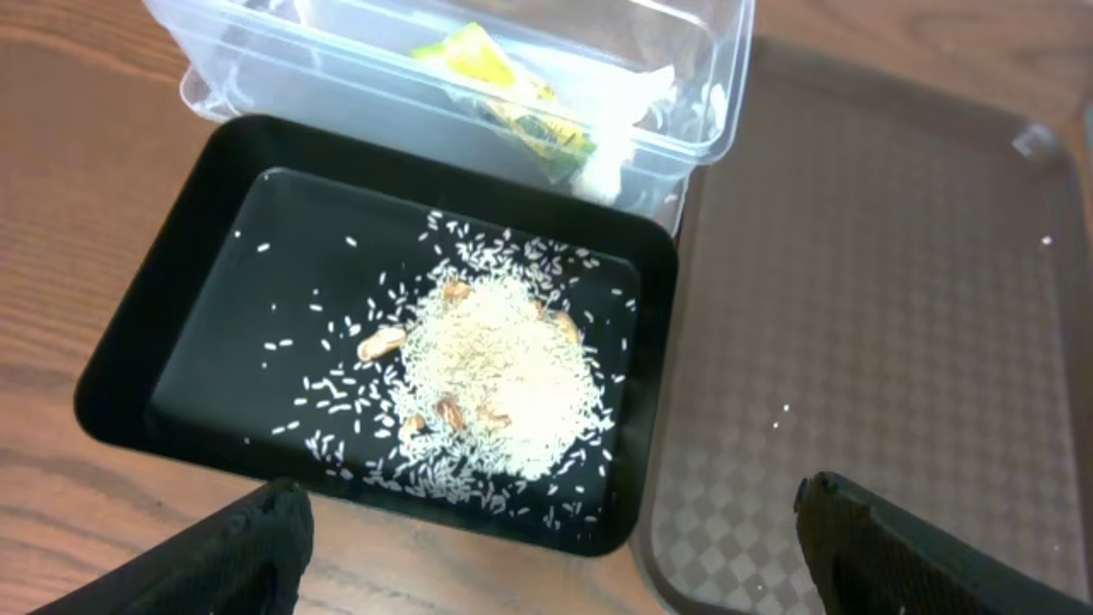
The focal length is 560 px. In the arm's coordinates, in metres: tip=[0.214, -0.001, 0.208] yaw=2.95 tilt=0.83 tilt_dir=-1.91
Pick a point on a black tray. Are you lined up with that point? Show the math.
Black tray: at (188, 390)
Where the gripper would land if lowered straight down: (481, 512)
Gap right in the image ≈ -0.160 m
Gap up in the image ≈ 0.059 m
Image right, in the arm's axes = (cos(yaw), sin(yaw)) = (cos(2.95), sin(2.95)) = (-0.982, 0.190)
Image up, in the arm's axes = (-sin(yaw), cos(yaw)) = (-0.190, -0.982)
Move = gap right × image right + gap up × image up = -0.160 × (-0.982, 0.190) + 0.059 × (-0.190, -0.982) = (0.146, -0.088) m
New position = tip + move = (0.214, -0.001) + (0.146, -0.088) = (0.360, -0.089) m
Distance to move = √(0.146² + (-0.088)²) = 0.170 m
Lined up (within 0.02 m)? 0.170 ≥ 0.02, so no
